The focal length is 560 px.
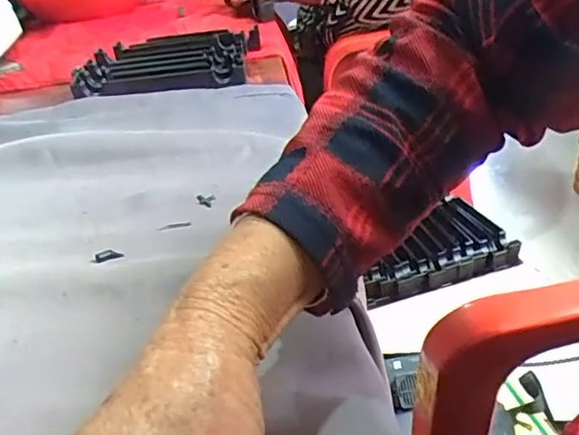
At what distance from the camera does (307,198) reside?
0.771ft

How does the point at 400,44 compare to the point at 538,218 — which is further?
the point at 538,218

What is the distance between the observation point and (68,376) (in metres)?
0.301

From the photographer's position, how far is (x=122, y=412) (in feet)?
0.605

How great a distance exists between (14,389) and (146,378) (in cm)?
15.0

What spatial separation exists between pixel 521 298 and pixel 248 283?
0.733 ft

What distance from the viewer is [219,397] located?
18.7 cm

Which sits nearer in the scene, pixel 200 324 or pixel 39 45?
pixel 200 324

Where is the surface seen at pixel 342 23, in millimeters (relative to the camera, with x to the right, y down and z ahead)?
(83, -306, 889)

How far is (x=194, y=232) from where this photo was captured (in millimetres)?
412

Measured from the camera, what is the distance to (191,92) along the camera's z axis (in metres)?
0.613

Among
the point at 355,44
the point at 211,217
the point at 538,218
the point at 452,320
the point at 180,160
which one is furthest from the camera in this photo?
the point at 538,218

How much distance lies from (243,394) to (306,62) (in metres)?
0.902

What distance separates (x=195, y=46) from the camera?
697 millimetres

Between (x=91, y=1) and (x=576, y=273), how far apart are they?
3.974 feet

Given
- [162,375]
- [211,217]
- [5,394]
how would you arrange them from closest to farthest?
[162,375], [5,394], [211,217]

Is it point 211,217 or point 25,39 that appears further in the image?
point 25,39

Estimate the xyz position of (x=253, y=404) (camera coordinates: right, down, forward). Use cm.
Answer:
(-1.3, 6.5, 19.6)

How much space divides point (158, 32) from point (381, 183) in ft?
2.723

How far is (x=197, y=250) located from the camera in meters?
0.384

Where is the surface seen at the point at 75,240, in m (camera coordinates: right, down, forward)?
(-0.157, 0.017, 0.415)

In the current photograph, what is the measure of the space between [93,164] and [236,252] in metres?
0.326

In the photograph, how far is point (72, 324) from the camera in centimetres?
33.8
